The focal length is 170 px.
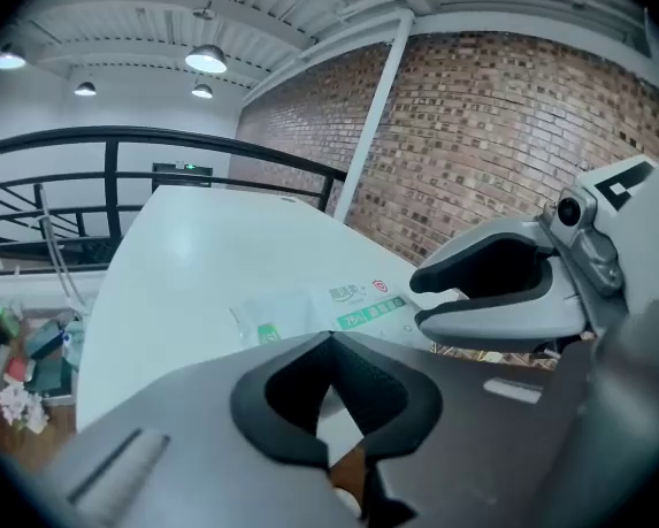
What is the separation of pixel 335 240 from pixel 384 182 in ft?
3.10

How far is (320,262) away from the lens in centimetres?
33.8

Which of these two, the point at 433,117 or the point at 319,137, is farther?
the point at 319,137

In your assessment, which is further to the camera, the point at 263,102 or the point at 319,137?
the point at 263,102

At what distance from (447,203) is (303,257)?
3.215ft

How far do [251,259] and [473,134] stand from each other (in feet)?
4.14

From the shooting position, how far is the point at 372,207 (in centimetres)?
125.4

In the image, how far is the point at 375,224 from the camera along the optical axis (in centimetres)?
125.7

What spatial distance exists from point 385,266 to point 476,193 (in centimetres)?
84.4

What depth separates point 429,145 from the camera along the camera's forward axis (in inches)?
33.94

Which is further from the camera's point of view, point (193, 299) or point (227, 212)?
point (227, 212)

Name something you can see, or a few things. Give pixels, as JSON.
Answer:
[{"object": "pack", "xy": [321, 308]}]

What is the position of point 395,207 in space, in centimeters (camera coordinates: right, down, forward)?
(45.7, -38.7, 112.0)

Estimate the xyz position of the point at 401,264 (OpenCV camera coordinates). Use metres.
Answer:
(0.195, 0.002, 0.447)

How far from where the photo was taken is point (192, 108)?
114.10 inches

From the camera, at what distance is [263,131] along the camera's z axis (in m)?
2.62

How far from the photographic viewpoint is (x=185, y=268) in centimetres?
20.1

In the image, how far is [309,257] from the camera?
0.34 m
